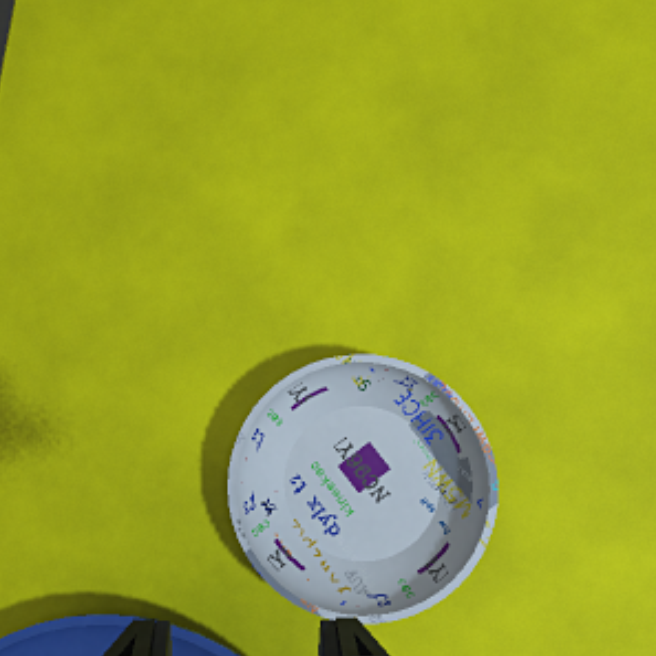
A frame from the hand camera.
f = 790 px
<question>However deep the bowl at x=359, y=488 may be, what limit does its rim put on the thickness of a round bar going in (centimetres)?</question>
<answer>11</answer>
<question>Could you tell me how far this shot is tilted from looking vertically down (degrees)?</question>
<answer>8</answer>
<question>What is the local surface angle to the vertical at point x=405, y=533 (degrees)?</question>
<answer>88</answer>
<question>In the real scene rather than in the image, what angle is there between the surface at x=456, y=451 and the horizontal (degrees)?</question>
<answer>45</answer>
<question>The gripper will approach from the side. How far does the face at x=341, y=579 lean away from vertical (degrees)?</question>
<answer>47</answer>
